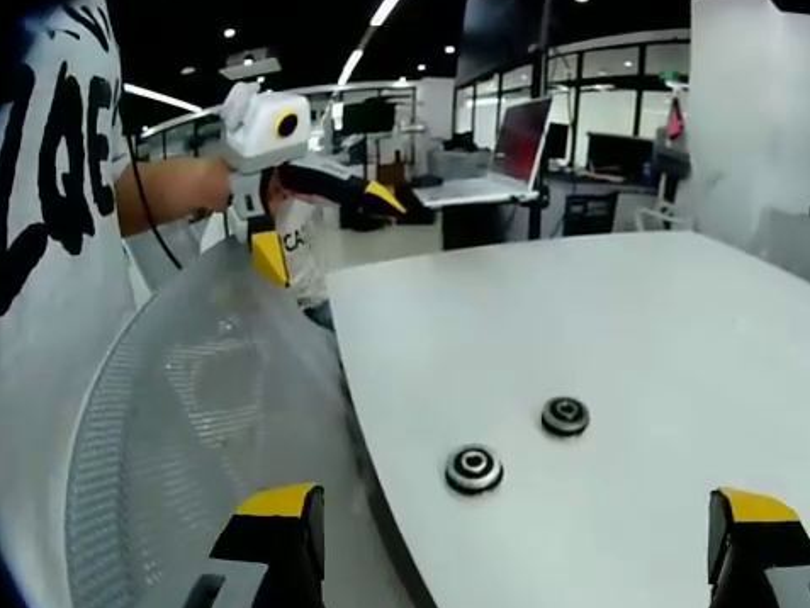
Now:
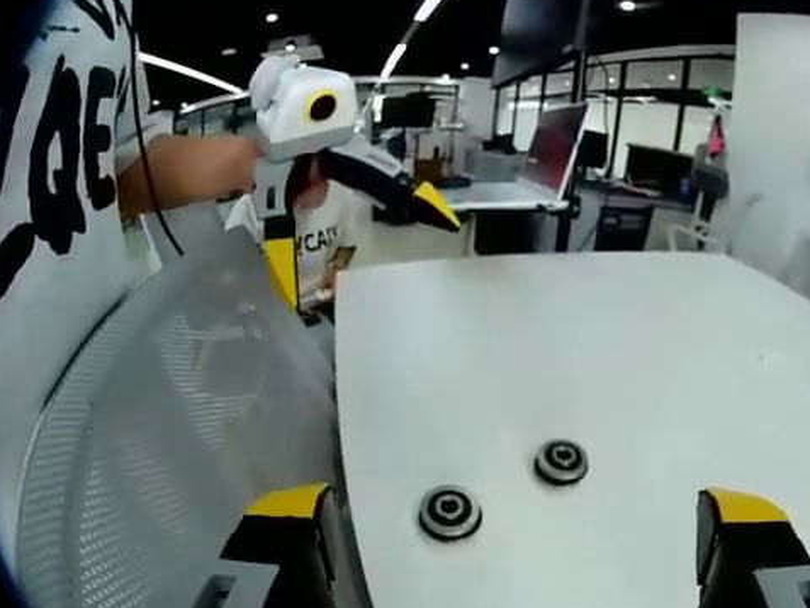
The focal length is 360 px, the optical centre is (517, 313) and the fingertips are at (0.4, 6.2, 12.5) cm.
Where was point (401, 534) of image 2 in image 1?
[431, 490]
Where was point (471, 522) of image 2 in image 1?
[494, 474]
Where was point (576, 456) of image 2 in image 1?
[578, 409]
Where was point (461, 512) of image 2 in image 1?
[484, 465]
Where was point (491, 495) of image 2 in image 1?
[508, 449]
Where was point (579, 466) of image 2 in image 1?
[582, 417]
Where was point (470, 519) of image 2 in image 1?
[493, 472]
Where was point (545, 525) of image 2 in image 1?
[559, 474]
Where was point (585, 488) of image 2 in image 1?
[589, 438]
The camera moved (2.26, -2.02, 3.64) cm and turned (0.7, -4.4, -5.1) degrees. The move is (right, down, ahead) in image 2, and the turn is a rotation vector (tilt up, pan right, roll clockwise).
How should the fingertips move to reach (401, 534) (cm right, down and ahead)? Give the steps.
Same point in image 1: (431, 490)
Lens distortion: too large to triangulate
Depth ≈ 20.8 cm
Right of the camera ≈ -8.1 cm
Down from the camera ≈ 15.5 cm
From the fingertips = (right, down, depth) − fingertips = (-8.1, 15.5, 20.8) − (0.4, 6.2, 12.5) = (-8.5, 9.3, 8.3) cm
Is that point where the fingertips would close? no
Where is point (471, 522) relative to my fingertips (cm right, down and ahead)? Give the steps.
Same point in image 1: (494, 474)
Lens distortion: too large to triangulate
Depth ≈ 21.2 cm
Right of the camera ≈ -3.1 cm
Down from the camera ≈ 14.1 cm
From the fingertips = (right, down, depth) − fingertips = (-3.1, 14.1, 21.2) − (0.4, 6.2, 12.5) = (-3.5, 7.9, 8.7) cm
Is that point where the fingertips would close? no
